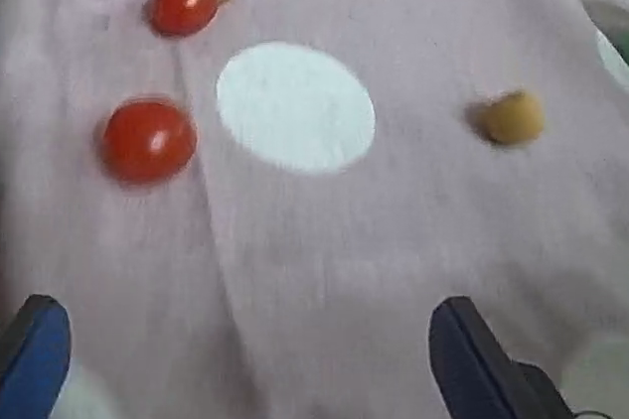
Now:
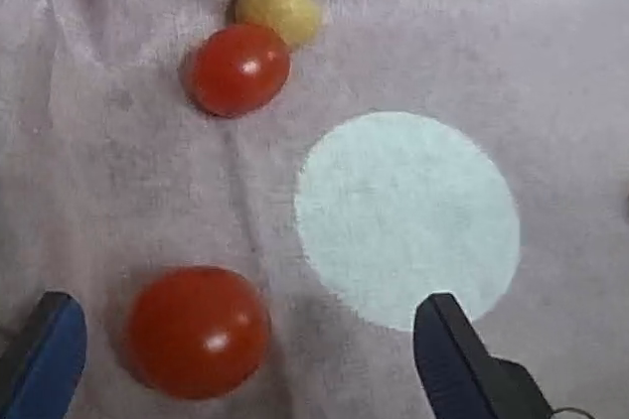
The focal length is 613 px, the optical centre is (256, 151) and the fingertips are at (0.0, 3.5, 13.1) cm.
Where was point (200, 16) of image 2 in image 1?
out of view
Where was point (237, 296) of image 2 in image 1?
[172, 120]
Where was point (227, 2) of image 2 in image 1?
out of view
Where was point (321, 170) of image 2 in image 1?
[235, 71]
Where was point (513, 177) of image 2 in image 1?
[372, 88]
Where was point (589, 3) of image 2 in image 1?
out of view
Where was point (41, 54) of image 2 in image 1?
out of view
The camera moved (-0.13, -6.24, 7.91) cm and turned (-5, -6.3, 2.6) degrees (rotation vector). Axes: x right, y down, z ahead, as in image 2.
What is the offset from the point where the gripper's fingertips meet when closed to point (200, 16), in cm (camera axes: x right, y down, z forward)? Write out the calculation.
Match in image 1: out of view, so can't triangulate
Estimated depth ≈ 19.2 cm
Right of the camera = (x - centre x) · depth / focal length = (200 - 256) · 19.2 / 613 = -1.8 cm
Down from the camera = (y - centre y) · depth / focal length = (16 - 151) · 19.2 / 613 = -4.2 cm
Offset = (right, down, depth) - fingertips = (-1.8, -4.2, 19.2) - (0.0, 3.5, 13.1) = (-1.8, -7.7, 6.1) cm
If I closed now, would that point be between the fingertips? no
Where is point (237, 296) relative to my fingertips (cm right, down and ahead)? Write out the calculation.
Match in image 1: (172, 120)
Lens distortion: small
Without the rotation = (172, 120) rotated by (5, 6.3, -2.6) degrees = (237, 69)
Shift in y = 69 - 296 = -227 px
Pixels from centre = 69 - 151 = -82 px
Depth = (focal length · move down - pixels from centre · move ahead) / shift = (613 · (-6.24) - (-82) · 7.91) / (-227) = (-3825.12 - (-648.62)) / (-227) = -3176.5 / (-227) = 14.0 cm
Right of the camera = (x - centre x) · depth / focal length = (237 - 256) · 14.0 / 613 = -0.4 cm
Down from the camera = (y - centre y) · depth / focal length = (296 - 151) · 14.0 / 613 = 3.3 cm
Offset = (right, down, depth) - fingertips = (-0.4, 3.3, 14.0) - (0.0, 3.5, 13.1) = (-0.4, -0.2, 0.9) cm
If I closed now, would that point be between the fingertips? maybe
